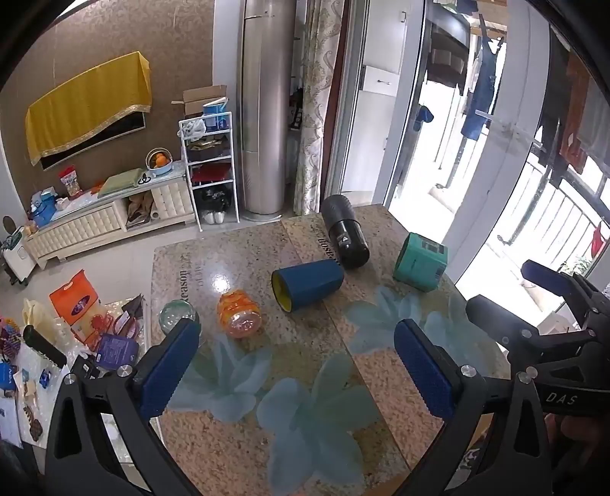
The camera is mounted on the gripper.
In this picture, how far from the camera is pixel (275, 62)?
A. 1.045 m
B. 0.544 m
A.
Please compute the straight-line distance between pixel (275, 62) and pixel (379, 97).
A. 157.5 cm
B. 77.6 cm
B.
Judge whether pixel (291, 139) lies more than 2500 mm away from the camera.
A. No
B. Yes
A.
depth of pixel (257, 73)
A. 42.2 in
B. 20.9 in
A.
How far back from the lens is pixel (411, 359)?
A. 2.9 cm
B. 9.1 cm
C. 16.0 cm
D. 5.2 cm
B.
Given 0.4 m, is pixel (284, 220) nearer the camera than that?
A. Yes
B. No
B.
